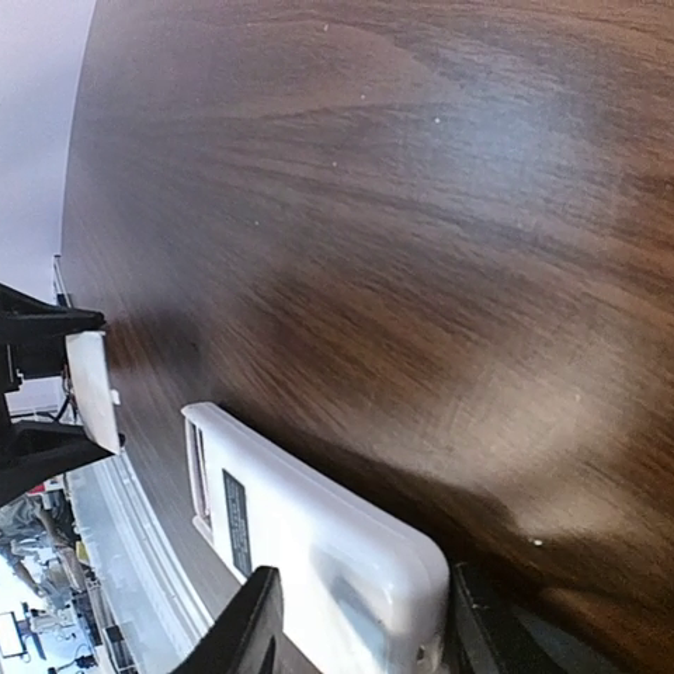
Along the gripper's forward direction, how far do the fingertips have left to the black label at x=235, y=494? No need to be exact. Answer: about 0.04 m
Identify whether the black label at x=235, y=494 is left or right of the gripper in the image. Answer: left
